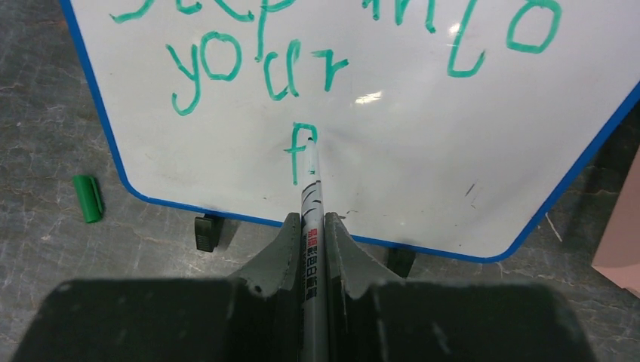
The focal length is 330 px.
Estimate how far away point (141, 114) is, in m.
0.209
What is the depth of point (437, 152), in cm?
19.7
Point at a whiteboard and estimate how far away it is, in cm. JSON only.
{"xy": [463, 103], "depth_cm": 17.7}
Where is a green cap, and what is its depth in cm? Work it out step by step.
Pixel: (85, 185)
Opposite edges: (82, 175), (95, 221)
Size in pixels = √((95 - 82)² + (221 - 175)²) = 48 px
True size ≈ 4.1 cm
Distance from the camera = focal length · true size / size in pixels = 330 · 4.1 / 48 = 28.2 cm
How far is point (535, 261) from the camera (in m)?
0.270
